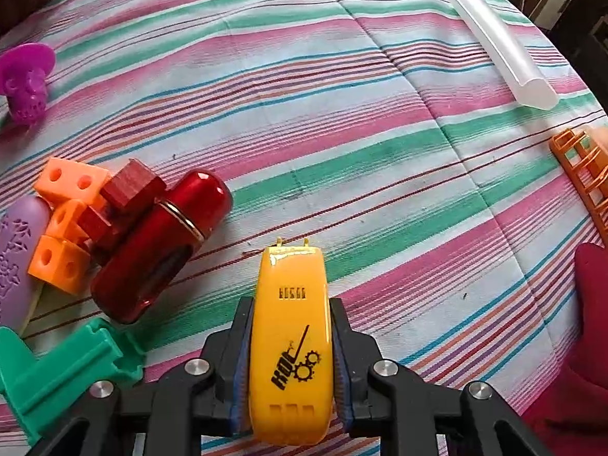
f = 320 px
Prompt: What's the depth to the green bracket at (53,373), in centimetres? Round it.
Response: That's 9 cm.

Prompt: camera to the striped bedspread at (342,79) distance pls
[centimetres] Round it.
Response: 19 cm from the camera.

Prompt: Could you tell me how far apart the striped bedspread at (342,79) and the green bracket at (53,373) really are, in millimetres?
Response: It's about 219 mm.

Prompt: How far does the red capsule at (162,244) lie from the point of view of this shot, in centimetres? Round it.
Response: Depth: 12 cm.

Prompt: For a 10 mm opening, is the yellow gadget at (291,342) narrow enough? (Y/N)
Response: N

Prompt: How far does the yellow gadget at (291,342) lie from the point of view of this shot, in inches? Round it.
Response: Somewhere near 4 in.

